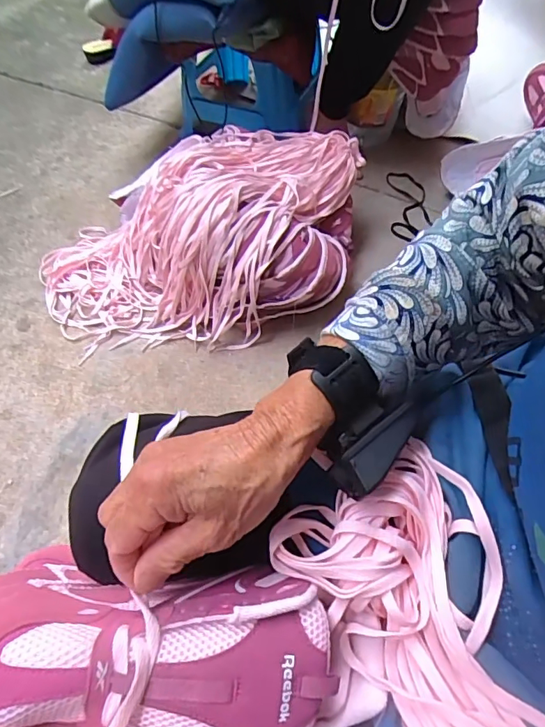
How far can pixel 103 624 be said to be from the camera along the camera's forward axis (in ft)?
0.904

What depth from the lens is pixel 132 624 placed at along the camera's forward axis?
27.1cm

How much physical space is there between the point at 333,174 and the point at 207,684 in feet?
2.724

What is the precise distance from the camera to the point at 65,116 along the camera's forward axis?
51.40 inches

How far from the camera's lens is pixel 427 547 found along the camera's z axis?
31.1cm

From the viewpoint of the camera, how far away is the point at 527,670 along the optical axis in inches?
11.21

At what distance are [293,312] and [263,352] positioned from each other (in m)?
0.094

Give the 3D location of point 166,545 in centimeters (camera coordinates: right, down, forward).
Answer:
(-5.8, 9.9, 26.2)

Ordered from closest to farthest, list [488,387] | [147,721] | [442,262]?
[147,721] → [442,262] → [488,387]

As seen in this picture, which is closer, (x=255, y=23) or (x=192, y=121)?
(x=255, y=23)

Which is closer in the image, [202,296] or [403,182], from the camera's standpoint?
[202,296]

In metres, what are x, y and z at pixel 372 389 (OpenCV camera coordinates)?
(0.061, 0.016, 0.293)

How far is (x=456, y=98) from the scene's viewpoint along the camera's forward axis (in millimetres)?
1173

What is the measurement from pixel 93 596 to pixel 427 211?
103.5 cm

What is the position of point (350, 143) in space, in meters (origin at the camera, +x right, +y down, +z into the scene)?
(0.146, -0.414, 0.907)

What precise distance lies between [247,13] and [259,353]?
24.93 inches

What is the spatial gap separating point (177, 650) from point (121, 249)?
2.733ft

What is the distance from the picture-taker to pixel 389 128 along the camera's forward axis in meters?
1.165

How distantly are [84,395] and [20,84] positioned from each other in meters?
1.150

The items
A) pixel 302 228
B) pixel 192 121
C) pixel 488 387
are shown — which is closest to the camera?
pixel 488 387

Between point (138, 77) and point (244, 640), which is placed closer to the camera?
point (244, 640)

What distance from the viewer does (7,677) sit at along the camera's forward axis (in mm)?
242

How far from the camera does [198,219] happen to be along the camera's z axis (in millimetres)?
780
